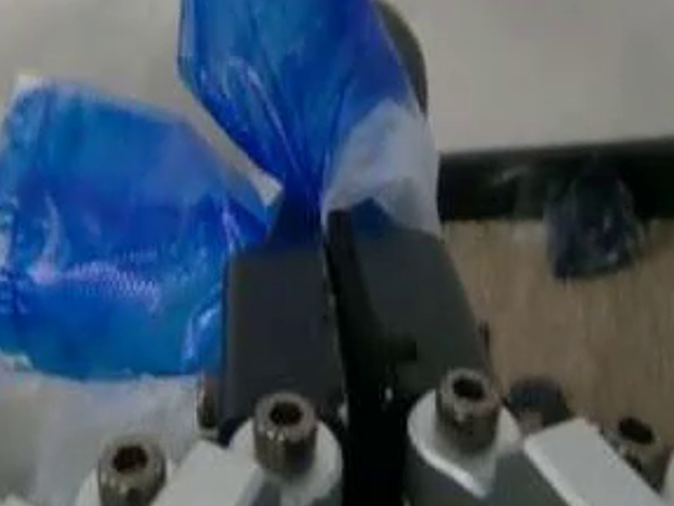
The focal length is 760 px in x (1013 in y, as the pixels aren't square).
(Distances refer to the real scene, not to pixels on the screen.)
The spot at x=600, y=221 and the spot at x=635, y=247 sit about 1.0 inches from each other.
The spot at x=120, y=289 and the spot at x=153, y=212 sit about 0.5 inches from each other.
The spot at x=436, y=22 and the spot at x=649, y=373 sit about 9.0 inches from each other.
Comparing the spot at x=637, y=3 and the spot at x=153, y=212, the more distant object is the spot at x=637, y=3.
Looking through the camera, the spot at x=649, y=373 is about 19.9 inches away.
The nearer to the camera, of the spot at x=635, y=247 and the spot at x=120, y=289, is the spot at x=120, y=289.
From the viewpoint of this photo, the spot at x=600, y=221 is 22.2 inches away.
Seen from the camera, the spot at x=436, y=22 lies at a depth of 22.4 inches.
